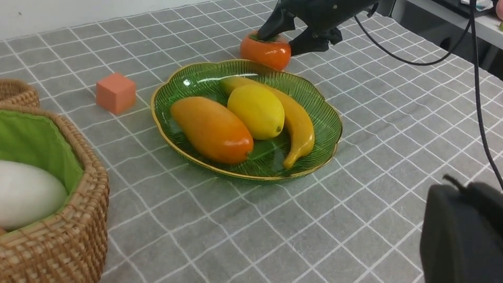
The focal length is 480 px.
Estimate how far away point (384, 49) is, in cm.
102.6
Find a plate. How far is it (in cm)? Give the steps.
Pixel: (193, 81)
Opposite edges: (155, 92), (336, 149)
Size in the image = sqrt((336 - 155)^2 + (149 - 92)^2) = 190 px
Real size: about 25.9 cm
Distance = focal length * real size / size in the image = 480 * 25.9 / 190 = 65.4 cm
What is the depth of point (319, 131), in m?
0.665
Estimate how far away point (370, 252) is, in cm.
54.8
